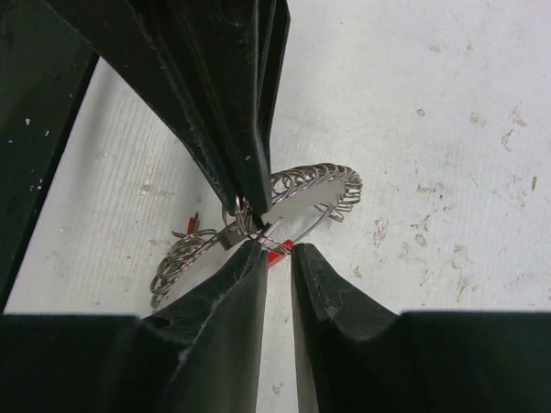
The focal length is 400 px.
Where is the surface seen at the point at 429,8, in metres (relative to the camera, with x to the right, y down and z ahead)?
(0.129, -0.165, 0.325)

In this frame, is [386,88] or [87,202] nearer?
[87,202]

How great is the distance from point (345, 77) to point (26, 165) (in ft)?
0.763

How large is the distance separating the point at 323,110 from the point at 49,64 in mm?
193

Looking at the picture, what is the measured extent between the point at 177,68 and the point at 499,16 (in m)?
0.342

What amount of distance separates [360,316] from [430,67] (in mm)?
295

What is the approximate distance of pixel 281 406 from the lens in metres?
0.262

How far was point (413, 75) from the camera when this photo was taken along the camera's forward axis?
313 millimetres

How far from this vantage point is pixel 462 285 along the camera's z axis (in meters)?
0.293

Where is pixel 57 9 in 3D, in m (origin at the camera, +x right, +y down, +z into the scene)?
(-0.049, -0.044, 0.089)

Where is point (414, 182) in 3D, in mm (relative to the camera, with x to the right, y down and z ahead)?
(106, -18, 300)

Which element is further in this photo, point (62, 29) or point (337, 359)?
point (62, 29)

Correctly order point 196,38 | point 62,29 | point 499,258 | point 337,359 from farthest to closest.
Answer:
point 499,258 > point 62,29 > point 196,38 > point 337,359

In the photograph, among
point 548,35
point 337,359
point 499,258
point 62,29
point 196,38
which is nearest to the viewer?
point 337,359

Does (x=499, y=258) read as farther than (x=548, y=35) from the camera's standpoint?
No

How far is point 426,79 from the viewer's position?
0.315m

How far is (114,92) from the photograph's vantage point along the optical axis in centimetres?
27.7

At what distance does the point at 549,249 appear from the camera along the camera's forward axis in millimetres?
309

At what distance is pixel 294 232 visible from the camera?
0.908ft

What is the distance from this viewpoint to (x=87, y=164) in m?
0.267

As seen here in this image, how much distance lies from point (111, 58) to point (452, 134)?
0.278m

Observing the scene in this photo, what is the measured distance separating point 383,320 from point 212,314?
33 millimetres

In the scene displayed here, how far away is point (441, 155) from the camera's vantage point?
307 millimetres
